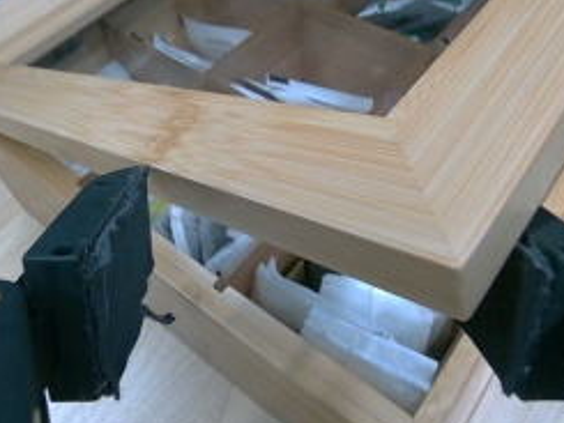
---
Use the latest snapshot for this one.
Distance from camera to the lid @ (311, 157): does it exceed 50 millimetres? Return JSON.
{"result": true}
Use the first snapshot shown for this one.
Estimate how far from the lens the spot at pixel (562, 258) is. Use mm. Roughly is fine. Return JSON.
{"result_mm": 70}
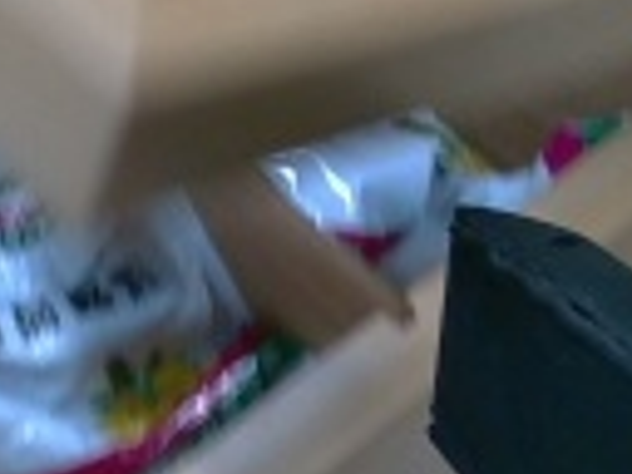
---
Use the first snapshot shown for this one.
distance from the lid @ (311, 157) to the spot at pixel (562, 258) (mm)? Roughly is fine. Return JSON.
{"result_mm": 43}
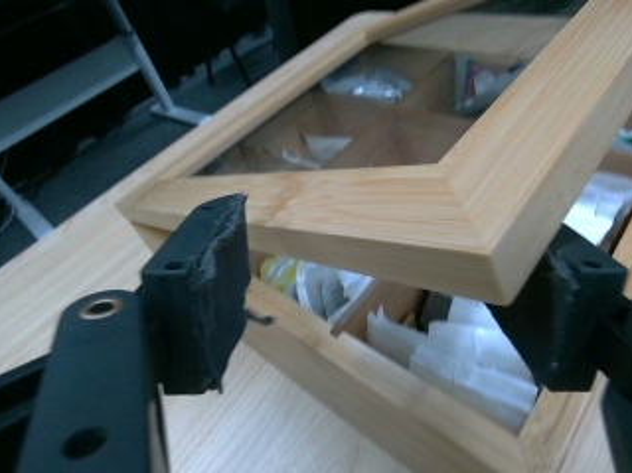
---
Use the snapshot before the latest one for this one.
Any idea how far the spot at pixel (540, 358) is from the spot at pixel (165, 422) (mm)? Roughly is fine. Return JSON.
{"result_mm": 86}
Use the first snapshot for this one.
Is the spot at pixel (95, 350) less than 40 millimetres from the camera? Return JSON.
{"result": false}
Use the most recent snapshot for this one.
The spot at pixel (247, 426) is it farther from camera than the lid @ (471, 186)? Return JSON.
{"result": true}
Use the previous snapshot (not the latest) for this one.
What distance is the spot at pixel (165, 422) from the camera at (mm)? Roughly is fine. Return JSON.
{"result_mm": 162}
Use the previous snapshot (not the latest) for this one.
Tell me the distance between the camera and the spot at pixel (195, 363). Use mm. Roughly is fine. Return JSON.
{"result_mm": 172}
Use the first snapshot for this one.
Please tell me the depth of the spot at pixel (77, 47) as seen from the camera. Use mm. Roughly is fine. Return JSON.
{"result_mm": 233}
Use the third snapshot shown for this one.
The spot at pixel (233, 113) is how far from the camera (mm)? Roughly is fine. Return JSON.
{"result_mm": 478}
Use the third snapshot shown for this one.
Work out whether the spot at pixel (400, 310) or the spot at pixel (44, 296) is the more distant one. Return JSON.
{"result": "spot at pixel (44, 296)"}
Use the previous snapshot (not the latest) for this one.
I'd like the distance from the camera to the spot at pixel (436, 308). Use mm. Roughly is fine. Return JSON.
{"result_mm": 157}
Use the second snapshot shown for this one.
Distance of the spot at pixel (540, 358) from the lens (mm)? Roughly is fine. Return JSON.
{"result_mm": 89}
